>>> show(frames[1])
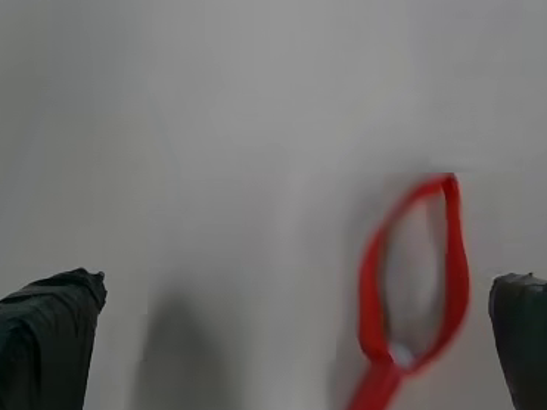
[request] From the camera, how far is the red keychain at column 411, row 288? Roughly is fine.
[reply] 127mm from the camera.
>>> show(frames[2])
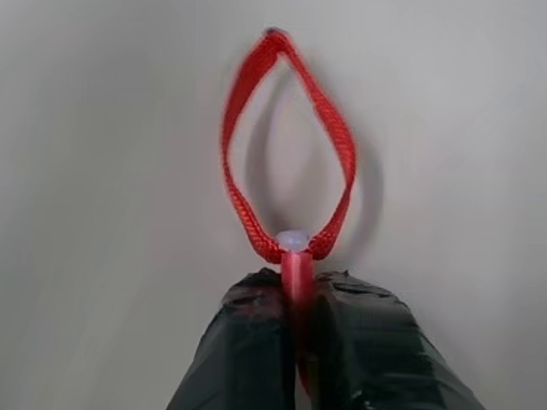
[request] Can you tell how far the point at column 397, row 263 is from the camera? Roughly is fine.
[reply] Estimated at 108mm.
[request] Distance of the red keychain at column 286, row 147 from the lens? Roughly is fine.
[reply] 120mm from the camera.
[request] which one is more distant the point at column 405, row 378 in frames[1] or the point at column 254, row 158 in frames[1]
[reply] The point at column 254, row 158 in frames[1] is deeper.
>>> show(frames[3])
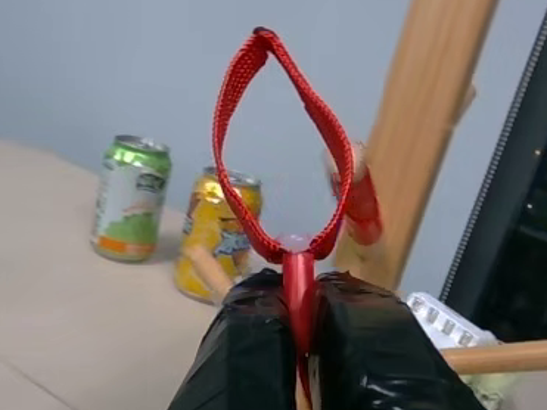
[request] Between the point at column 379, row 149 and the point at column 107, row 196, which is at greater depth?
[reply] It's the point at column 107, row 196.
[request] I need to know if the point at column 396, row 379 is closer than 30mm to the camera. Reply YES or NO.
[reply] NO
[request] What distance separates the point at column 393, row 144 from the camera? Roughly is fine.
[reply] Somewhere near 162mm.
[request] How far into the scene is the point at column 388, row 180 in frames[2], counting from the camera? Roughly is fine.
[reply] The depth is 116mm.
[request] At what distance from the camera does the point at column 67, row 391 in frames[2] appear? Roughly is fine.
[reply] About 98mm.
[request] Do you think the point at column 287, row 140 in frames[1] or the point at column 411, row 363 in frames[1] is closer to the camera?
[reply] The point at column 411, row 363 in frames[1] is closest.
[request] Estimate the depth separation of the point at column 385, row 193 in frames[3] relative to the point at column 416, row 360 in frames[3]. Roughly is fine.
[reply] I'd say 94mm.
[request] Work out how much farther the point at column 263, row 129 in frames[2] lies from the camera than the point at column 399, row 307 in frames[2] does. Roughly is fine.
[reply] The point at column 263, row 129 in frames[2] is 43mm farther back.
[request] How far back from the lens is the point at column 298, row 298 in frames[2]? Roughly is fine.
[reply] I'd estimate 89mm.
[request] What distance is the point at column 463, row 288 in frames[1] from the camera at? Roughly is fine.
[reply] It's 127mm away.
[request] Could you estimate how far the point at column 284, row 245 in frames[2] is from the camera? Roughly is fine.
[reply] Looks like 97mm.
